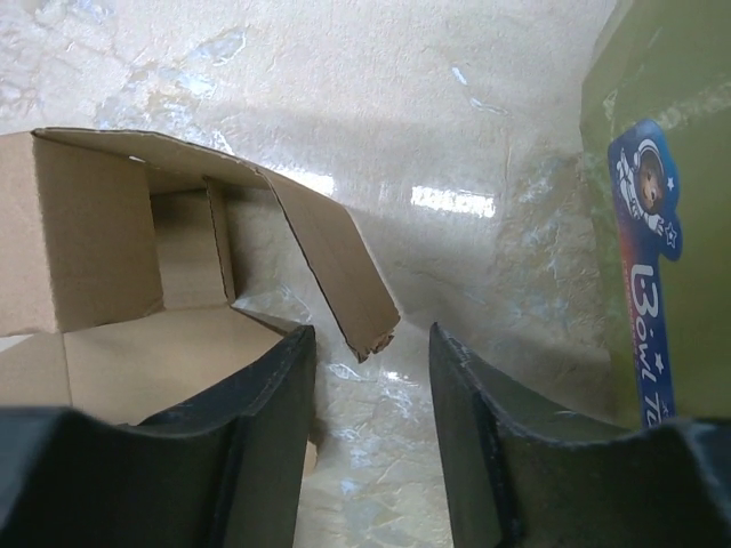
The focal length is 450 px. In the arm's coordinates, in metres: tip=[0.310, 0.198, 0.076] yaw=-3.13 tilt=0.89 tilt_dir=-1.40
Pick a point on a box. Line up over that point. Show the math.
Box: pixel (133, 360)
Going straight down, the gripper lands at: (379, 329)
Offset right in the image ≈ -0.141 m
Offset up in the image ≈ -0.025 m
Image right, in the arm's axes = (cos(yaw), sin(yaw)) = (cos(-3.13), sin(-3.13)) = (-1.000, -0.012)
Image up, in the arm's axes = (-sin(yaw), cos(yaw)) = (0.012, -1.000)
Move = offset right × image right + offset up × image up = -0.141 × (-1.000, -0.012) + (-0.025) × (0.012, -1.000) = (0.141, 0.027) m
Goal = tip + move = (0.310, 0.198) + (0.141, 0.027) = (0.451, 0.225) m
Length of the move = √(0.141² + 0.027²) = 0.144 m
Lined up before moving (within 0.02 m)? 0.144 ≥ 0.02, so no
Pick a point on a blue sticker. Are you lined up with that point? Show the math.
Blue sticker: pixel (643, 171)
Going straight down, the gripper lands at: (379, 329)
Offset right in the image ≈ 0.073 m
Offset up in the image ≈ 0.044 m
Image right, in the arm's axes = (cos(yaw), sin(yaw)) = (cos(-3.13), sin(-3.13)) = (-1.000, -0.012)
Image up, in the arm's axes = (-sin(yaw), cos(yaw)) = (0.012, -1.000)
Move = offset right × image right + offset up × image up = 0.073 × (-1.000, -0.012) + 0.044 × (0.012, -1.000) = (-0.072, -0.045) m
Goal = tip + move = (0.310, 0.198) + (-0.072, -0.045) = (0.238, 0.153) m
Length of the move = √((-0.072)² + (-0.045)²) = 0.085 m
Lined up (within 0.02 m)? 0.085 ≥ 0.02, so no
